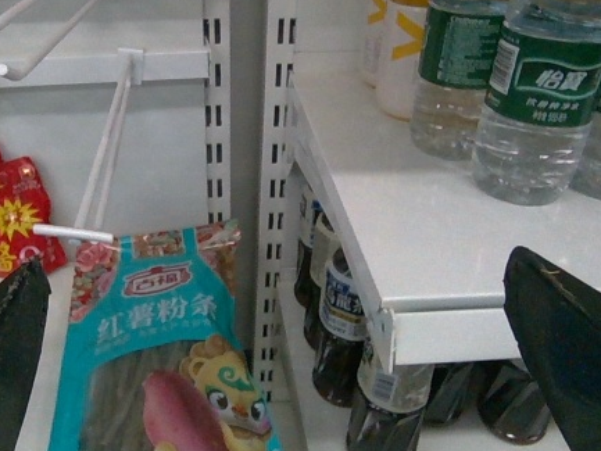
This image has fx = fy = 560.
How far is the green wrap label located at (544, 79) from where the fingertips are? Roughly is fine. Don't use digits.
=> Three hundred eight millimetres.
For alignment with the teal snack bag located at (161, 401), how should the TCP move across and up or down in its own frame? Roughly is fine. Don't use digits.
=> Fifty-seven millimetres left; three hundred thirty-six millimetres down.
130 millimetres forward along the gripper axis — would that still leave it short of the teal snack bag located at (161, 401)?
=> Yes.
